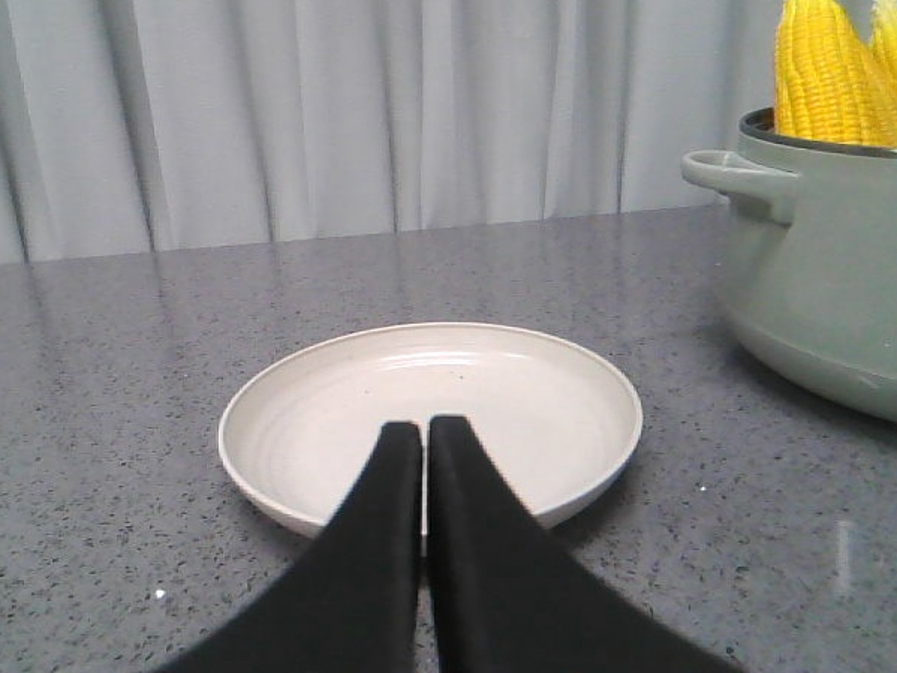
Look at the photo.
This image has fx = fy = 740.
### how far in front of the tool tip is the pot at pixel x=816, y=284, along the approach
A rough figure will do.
0.22 metres forward.

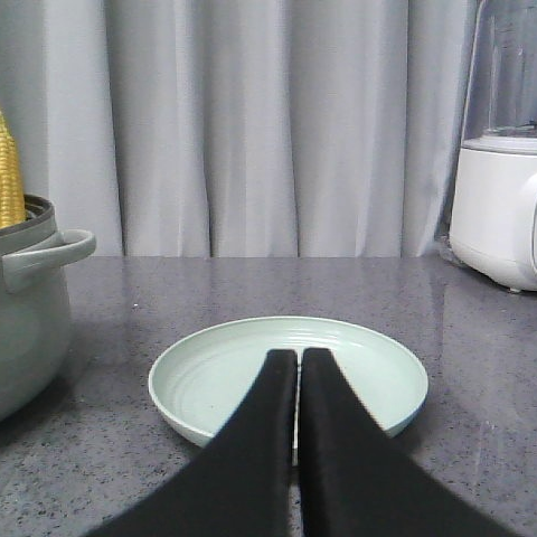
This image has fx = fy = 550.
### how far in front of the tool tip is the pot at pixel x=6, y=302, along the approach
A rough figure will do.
0.21 metres forward.

